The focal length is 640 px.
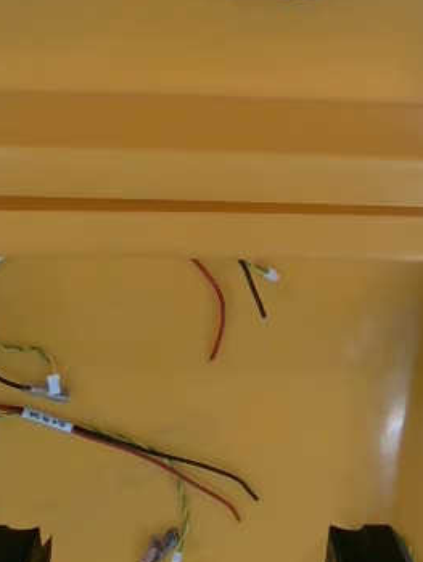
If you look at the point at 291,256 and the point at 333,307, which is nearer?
the point at 291,256

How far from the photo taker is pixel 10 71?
0.736ft

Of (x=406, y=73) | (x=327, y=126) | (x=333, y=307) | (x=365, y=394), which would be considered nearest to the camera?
(x=327, y=126)

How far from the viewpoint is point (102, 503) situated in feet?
1.031

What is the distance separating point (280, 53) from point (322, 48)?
15 mm

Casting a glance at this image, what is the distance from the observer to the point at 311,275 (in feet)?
0.875

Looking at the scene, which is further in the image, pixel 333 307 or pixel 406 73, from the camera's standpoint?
pixel 333 307

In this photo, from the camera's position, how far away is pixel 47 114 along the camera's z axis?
0.210m

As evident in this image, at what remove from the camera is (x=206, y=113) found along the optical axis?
22.0cm

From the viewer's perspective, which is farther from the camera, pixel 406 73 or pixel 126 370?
pixel 126 370

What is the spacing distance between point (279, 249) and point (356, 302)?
93mm

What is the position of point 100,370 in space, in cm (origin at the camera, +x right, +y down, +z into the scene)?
(-4.9, 3.9, 28.1)

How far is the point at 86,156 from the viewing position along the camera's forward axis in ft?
0.583

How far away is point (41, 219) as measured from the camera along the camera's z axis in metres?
0.184

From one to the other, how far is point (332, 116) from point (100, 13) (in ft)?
0.296

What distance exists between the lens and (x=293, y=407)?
0.295 meters

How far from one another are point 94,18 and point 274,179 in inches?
3.70

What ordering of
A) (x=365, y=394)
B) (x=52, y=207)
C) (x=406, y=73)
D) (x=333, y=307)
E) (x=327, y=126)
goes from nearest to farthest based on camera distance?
1. (x=52, y=207)
2. (x=327, y=126)
3. (x=406, y=73)
4. (x=333, y=307)
5. (x=365, y=394)

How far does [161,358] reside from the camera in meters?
0.281

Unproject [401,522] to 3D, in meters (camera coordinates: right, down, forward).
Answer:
(0.095, 0.121, 0.329)

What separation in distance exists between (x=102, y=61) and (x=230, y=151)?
0.076 meters

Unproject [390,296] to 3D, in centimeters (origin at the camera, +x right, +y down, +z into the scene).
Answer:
(7.5, 0.6, 27.3)

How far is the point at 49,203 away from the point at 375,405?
0.606ft
